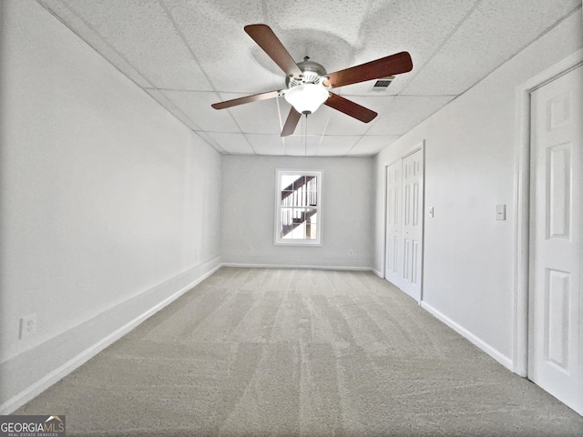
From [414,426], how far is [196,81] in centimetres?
305

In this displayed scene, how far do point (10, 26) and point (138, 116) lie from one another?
1.25 m

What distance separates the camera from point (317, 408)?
1.60 meters

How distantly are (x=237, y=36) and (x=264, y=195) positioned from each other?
414 cm

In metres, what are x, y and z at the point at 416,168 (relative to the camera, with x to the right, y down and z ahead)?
(1.72, -0.68, 3.85)

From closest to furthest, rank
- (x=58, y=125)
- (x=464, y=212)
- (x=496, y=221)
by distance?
(x=58, y=125)
(x=496, y=221)
(x=464, y=212)

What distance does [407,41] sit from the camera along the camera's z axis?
6.48ft

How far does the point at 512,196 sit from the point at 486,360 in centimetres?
128

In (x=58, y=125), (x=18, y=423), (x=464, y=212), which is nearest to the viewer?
(x=18, y=423)

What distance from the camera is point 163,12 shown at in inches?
68.7

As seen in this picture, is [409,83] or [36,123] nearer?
[36,123]

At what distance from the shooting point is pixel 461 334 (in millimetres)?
2652

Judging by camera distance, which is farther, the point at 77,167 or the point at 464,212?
the point at 464,212

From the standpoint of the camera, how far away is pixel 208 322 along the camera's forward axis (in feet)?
9.37

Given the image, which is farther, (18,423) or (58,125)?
(58,125)

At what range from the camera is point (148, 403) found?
63.2 inches

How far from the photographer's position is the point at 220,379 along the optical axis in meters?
1.87

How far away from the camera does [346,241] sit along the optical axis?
596 cm

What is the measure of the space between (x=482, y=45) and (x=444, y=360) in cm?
234

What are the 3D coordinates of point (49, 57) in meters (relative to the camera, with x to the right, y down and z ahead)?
(-1.51, -1.01, 1.76)

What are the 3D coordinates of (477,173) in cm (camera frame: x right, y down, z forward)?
(167, -40, 252)

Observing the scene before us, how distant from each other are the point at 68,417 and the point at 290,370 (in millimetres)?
1275

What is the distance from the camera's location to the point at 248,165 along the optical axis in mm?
5988
